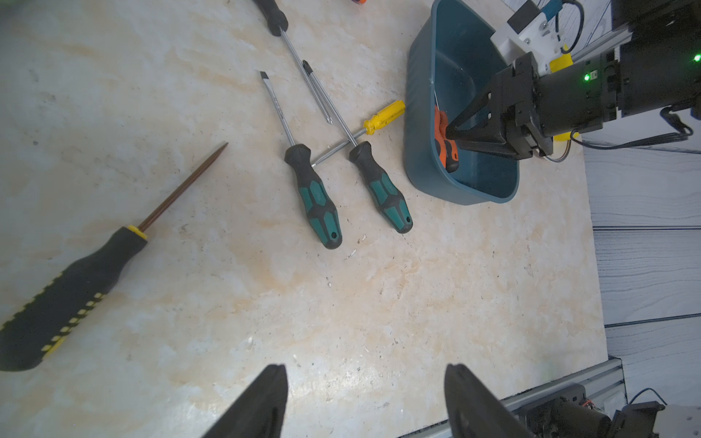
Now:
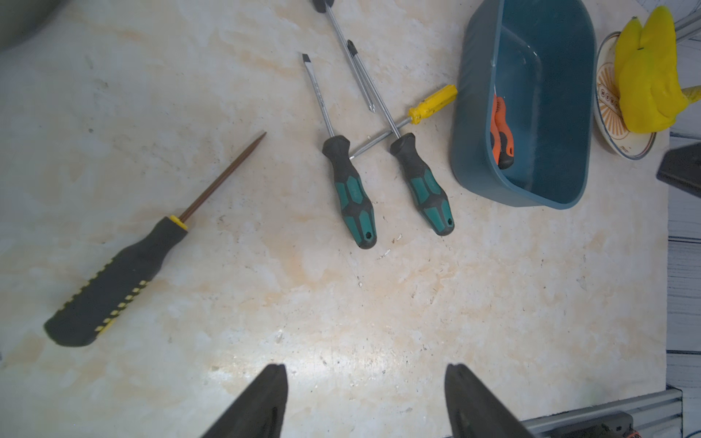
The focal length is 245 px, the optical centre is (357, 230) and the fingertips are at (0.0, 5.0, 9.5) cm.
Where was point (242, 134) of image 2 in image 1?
[203, 145]
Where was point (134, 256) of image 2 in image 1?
[88, 267]
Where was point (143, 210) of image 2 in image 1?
[96, 222]
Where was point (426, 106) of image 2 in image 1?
[378, 119]
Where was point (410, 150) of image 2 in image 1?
[367, 156]
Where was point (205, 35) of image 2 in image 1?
[161, 52]
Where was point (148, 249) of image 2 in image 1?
[103, 259]
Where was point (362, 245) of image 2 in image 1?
[329, 245]
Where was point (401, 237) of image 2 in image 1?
[365, 238]
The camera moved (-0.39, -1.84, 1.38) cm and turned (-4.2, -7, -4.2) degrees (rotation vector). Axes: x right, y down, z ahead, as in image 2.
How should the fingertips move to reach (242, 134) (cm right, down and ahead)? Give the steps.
Match in image 1: (203, 145)
Lens distortion: small, but non-square pixels can throw off triangulation
Depth by eye ≈ 21.2 cm
Right of the camera ≈ -10.0 cm
Down from the camera ≈ -7.8 cm
From the fingertips = (right, down, depth) - fingertips = (-10.0, -7.8, 21.2) - (0.0, 5.0, 9.5) = (-10.0, -12.8, 11.7) cm
Would closing now pinch that exact spot? no
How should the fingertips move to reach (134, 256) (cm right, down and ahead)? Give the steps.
Match in image 1: (88, 267)
Lens distortion: small
With the camera's turn undone = (88, 267) rotated by (4.2, 7, 4.2) degrees = (146, 229)
Disparity in y = 229 - 256 = -27 px
Pixels from centre = 229 - 230 = -1 px
Depth = (focal length × move down - pixels from centre × move ahead) / disparity = (245 × (-1.84) - (-1) × 1.38) / (-27) = (-450.8 - (-1.38)) / (-27) = -449.42 / (-27) = 16.6 cm
Right of the camera ≈ -15.1 cm
Down from the camera ≈ 1.6 cm
From the fingertips = (right, down, depth) - fingertips = (-15.1, 1.6, 16.6) - (0.0, 5.0, 9.5) = (-15.1, -3.4, 7.1) cm
Would closing now pinch that exact spot? no
